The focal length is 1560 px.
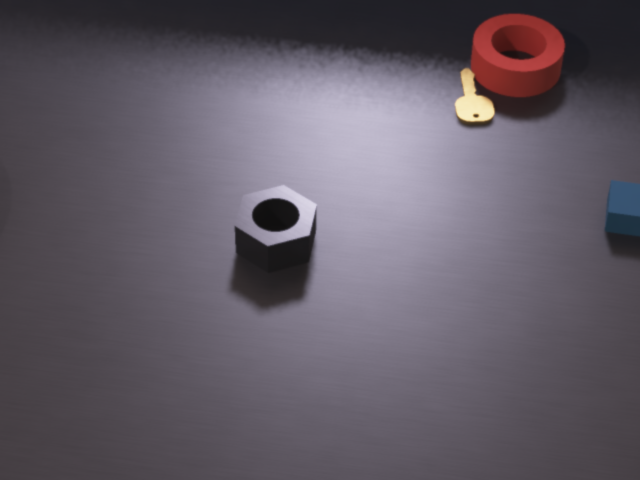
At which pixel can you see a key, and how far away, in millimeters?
(472, 103), 885 millimeters

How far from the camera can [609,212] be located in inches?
31.88

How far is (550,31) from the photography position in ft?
2.97

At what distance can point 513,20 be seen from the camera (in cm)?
91.2

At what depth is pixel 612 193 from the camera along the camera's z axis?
0.82 m

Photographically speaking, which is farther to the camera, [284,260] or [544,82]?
[544,82]

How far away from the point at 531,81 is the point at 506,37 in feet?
0.14

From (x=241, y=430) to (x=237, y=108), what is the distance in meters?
0.23

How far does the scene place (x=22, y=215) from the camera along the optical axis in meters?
0.82

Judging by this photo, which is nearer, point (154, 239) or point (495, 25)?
point (154, 239)

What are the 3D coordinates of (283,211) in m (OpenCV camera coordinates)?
(-0.019, -0.015, 0.812)

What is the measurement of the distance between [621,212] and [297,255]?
17.0cm

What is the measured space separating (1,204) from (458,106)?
0.851 ft

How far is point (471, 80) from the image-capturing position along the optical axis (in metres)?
0.90

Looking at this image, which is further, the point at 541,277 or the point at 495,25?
the point at 495,25

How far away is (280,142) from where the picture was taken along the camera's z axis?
0.86 metres

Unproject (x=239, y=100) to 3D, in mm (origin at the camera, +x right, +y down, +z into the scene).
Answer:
(-46, -79, 889)

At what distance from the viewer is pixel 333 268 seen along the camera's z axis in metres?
0.80
